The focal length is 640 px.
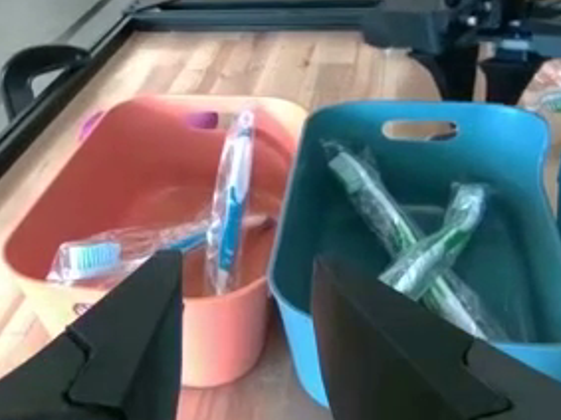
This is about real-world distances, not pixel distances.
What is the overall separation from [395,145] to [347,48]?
305 millimetres

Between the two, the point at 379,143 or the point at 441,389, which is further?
the point at 379,143

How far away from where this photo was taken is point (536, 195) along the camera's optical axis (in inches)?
15.71

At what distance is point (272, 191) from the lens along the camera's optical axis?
472 mm

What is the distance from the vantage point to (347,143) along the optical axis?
44.5cm

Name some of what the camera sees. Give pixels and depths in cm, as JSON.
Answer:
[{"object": "orange bin", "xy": [127, 248], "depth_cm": 34.3}]

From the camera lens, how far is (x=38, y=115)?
601mm

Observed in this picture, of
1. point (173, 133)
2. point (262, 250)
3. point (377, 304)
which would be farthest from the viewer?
point (173, 133)

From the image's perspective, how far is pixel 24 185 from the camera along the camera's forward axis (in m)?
0.524

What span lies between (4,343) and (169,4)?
1.898ft

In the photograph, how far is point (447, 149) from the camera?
44.1 cm

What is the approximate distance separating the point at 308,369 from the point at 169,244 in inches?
4.41

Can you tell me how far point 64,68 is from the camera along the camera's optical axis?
0.668 m

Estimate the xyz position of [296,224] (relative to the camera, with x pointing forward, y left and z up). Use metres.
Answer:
(0.369, -0.008, -0.008)

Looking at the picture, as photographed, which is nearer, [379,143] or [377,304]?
[377,304]

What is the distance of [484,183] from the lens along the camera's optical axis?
0.443 m

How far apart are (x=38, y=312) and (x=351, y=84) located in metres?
0.416

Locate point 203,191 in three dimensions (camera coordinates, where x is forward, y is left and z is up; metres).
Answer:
(0.485, 0.060, 0.015)
